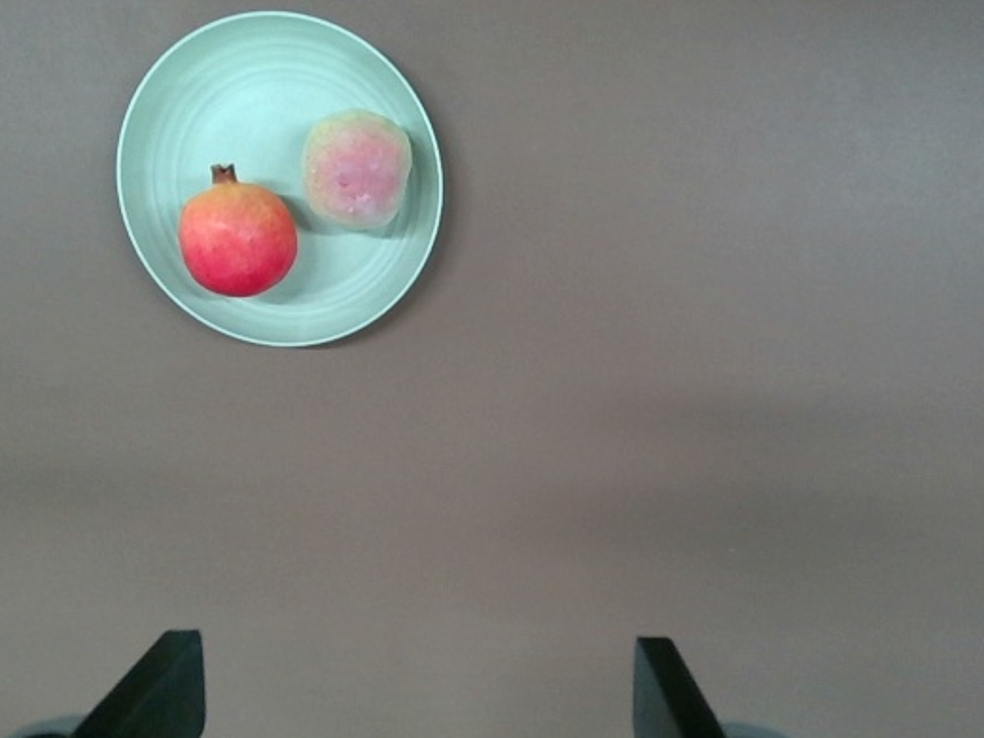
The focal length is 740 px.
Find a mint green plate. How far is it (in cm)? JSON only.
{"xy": [235, 95], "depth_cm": 51.5}
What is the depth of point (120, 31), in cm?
51.2
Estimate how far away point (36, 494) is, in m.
0.583
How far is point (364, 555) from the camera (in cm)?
59.4
